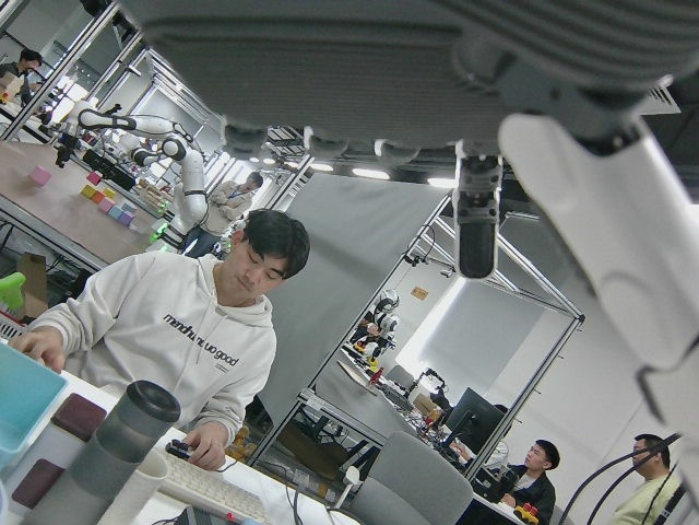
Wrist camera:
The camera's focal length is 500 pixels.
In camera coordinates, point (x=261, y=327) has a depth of 4.5 feet.
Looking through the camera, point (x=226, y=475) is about 3.6 feet away.
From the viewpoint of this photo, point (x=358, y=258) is 8.9 feet away.
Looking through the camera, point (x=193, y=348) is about 4.2 feet away.
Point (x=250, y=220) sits 4.3 feet from the camera.
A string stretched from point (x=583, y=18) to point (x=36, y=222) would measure 7.2 feet.
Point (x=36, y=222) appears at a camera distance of 6.2 feet.
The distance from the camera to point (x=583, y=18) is 0.2 feet.
